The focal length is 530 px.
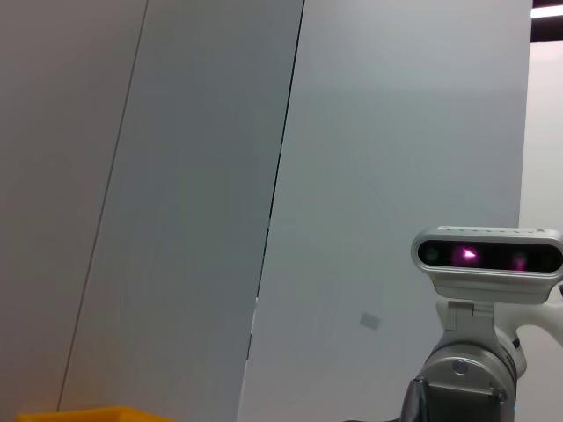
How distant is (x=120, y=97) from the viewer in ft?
1.941

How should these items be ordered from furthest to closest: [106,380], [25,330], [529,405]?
[529,405] > [106,380] > [25,330]

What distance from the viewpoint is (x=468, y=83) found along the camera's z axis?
87.9 cm

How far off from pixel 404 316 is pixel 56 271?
1.728 ft

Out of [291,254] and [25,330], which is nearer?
[25,330]

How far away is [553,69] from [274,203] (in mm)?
2159

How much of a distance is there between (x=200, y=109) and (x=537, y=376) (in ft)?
6.597

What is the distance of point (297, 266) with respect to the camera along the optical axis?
2.992ft

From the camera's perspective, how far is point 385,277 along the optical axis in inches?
33.82

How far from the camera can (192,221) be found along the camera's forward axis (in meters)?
0.732

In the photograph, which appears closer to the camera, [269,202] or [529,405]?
[269,202]

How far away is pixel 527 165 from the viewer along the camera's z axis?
2.457 m

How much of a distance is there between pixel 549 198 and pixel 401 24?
1.781 meters

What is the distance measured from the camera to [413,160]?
0.884 m

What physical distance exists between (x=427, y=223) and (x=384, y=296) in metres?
0.135

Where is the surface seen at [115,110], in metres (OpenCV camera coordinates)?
(-0.174, -0.112, 0.587)

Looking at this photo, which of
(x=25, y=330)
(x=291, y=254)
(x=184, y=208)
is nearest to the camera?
(x=25, y=330)

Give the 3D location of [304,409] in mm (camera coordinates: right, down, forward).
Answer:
(47, 313, 858)

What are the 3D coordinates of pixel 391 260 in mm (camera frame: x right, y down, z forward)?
(186, 77, 861)

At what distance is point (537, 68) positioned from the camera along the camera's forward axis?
2553 millimetres

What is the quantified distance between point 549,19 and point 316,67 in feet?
7.464

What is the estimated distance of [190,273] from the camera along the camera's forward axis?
735 mm

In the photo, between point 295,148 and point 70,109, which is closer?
point 70,109
